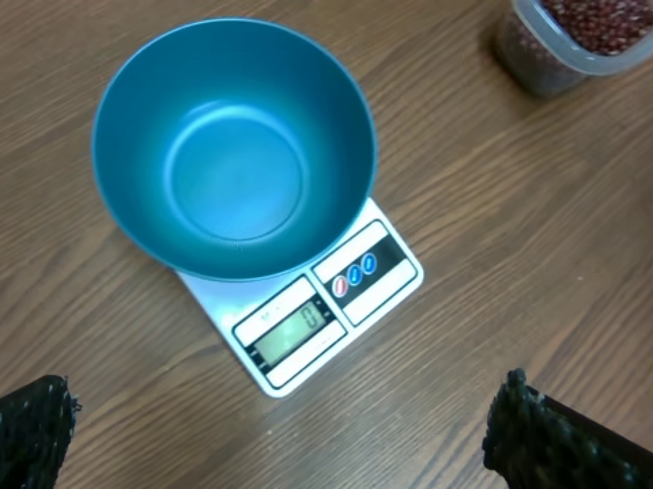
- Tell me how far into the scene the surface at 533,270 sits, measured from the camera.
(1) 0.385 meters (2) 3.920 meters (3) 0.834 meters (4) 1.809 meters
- 1
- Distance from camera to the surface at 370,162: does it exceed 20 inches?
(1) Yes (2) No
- 2
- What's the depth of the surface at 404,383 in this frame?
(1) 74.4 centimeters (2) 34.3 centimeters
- 2
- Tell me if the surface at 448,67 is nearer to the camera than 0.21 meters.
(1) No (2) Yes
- 1
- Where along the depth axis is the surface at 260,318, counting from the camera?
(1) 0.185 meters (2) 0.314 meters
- 2
